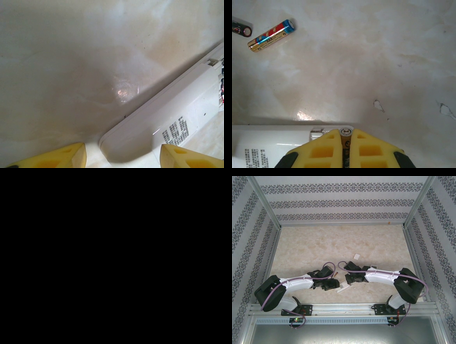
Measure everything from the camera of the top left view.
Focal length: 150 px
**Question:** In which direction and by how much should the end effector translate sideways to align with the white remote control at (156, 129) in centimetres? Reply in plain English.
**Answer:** About 2.0 centimeters to the right.

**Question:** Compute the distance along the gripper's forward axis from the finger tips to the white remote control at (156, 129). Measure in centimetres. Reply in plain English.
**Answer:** Estimated 0.6 centimeters.

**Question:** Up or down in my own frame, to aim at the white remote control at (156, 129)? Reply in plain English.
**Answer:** Go up.

